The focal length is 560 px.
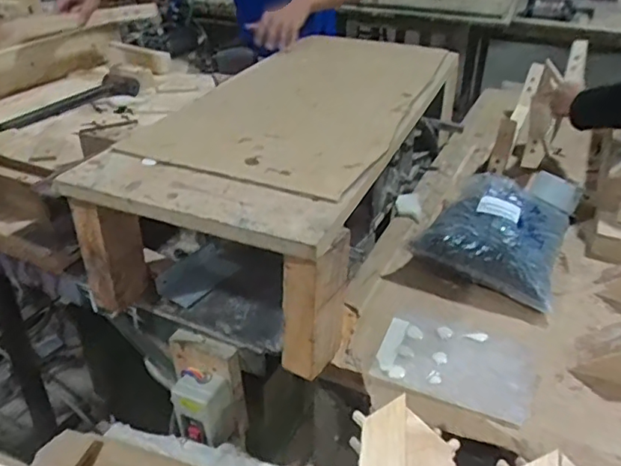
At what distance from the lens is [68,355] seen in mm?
1821

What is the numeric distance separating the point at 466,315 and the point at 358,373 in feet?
0.616

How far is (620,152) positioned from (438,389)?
2.195 feet

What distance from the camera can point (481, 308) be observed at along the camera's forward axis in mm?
799

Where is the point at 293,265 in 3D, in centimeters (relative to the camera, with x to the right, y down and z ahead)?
(-1.8, 3.5, 60.1)

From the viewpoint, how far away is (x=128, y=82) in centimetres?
140.9

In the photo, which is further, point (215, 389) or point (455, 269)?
point (455, 269)

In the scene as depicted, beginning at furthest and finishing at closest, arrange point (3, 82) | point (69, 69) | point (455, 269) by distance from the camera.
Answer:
point (69, 69), point (3, 82), point (455, 269)

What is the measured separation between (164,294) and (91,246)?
0.420 feet

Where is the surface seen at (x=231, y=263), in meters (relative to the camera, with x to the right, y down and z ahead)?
(-0.120, 0.046, 0.852)

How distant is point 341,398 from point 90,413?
3.370ft

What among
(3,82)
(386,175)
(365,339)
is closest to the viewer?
(365,339)

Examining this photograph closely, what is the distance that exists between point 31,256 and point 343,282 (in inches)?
19.63

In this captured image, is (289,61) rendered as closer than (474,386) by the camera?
No

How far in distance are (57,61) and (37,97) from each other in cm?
11.4

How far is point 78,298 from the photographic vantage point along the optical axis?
0.864 m

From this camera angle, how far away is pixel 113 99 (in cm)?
134.3

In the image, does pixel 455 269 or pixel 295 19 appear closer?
pixel 455 269

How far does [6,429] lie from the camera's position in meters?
1.408

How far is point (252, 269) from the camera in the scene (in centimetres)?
83.9

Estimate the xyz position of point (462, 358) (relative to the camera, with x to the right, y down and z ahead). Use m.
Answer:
(0.192, 0.158, 0.709)

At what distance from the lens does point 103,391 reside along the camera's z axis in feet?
4.510

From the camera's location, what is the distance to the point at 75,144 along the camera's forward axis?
108.5 centimetres
